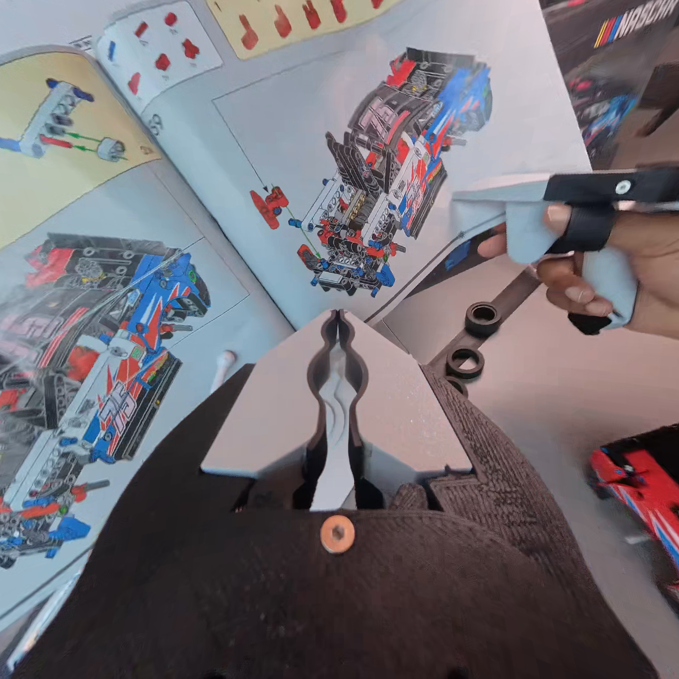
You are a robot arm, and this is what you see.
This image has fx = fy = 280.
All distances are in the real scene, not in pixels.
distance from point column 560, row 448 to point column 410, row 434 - 298 mm
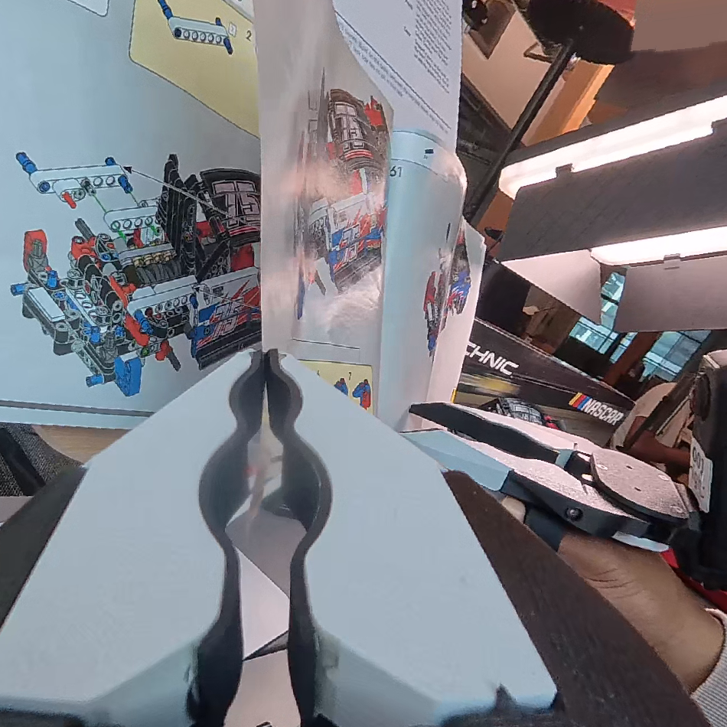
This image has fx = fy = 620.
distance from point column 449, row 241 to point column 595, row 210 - 162 mm
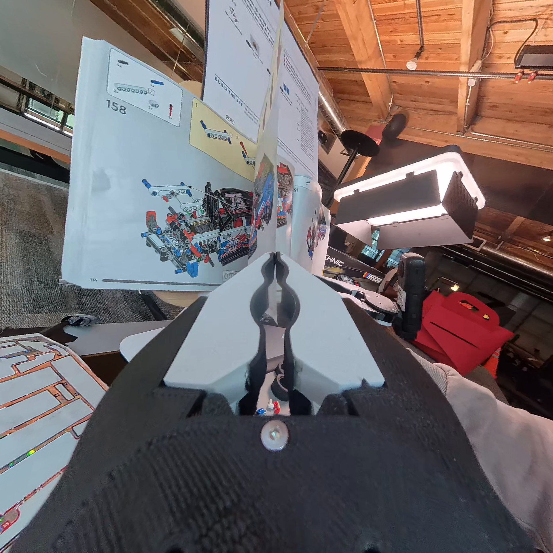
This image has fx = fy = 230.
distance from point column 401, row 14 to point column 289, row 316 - 4069 mm
